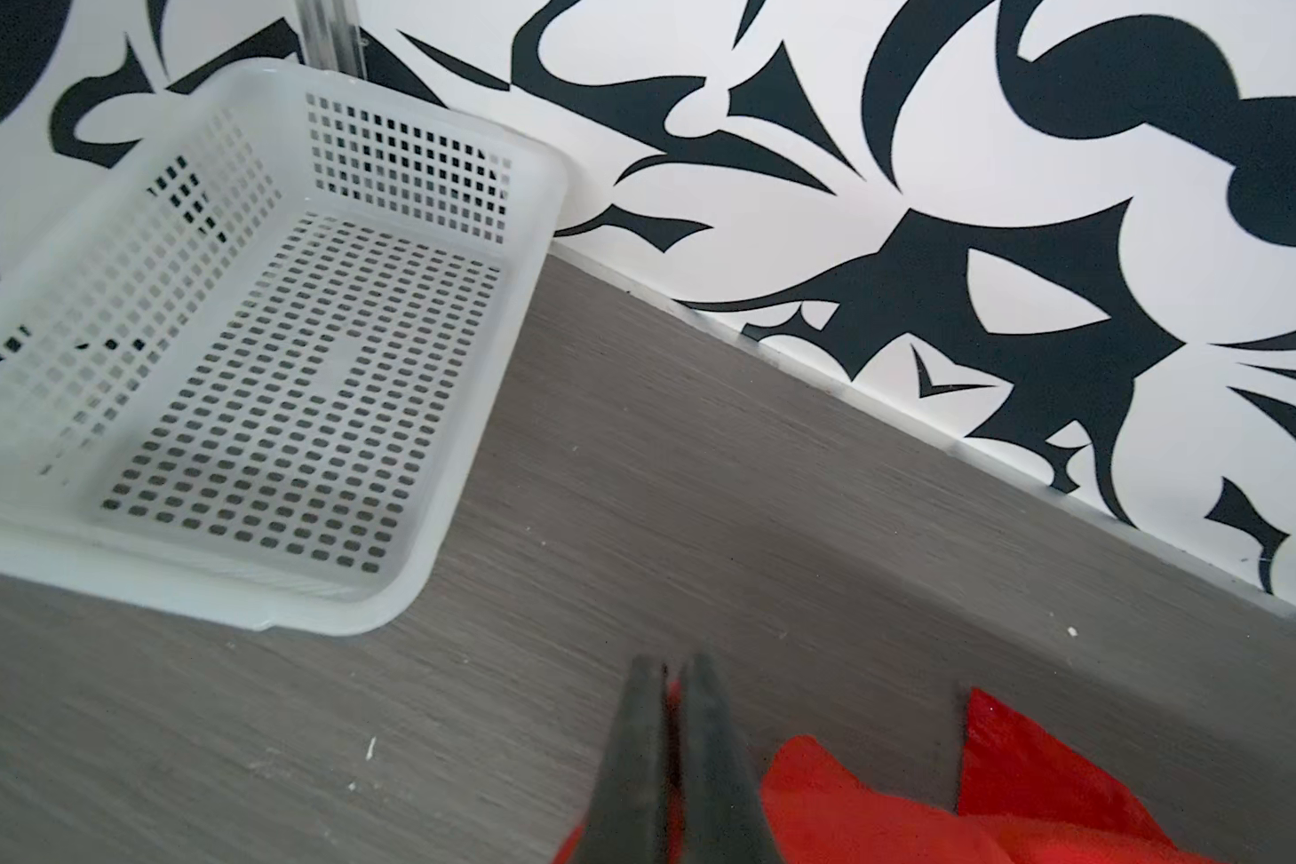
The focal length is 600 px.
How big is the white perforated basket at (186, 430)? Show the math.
Actual size ≈ 26.7 cm
Edges: (14, 270), (480, 432)
Size in pixels = √((480 − 14)² + (432 − 270)²) = 493 px
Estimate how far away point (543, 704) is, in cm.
37.7
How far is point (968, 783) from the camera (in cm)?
41.8
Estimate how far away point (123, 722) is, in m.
0.324
